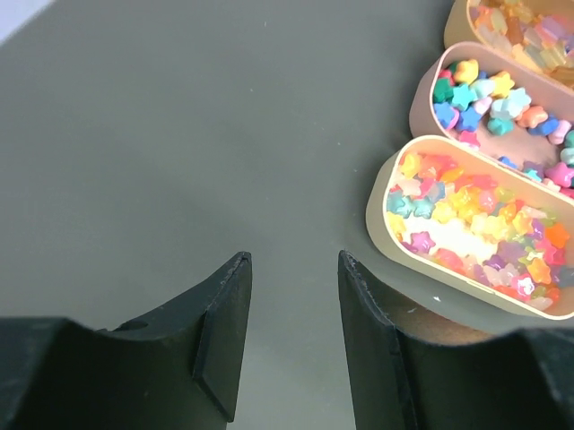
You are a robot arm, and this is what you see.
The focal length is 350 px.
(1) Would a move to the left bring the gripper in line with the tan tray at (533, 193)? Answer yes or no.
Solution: no
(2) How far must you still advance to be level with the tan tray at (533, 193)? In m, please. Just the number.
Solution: 0.127
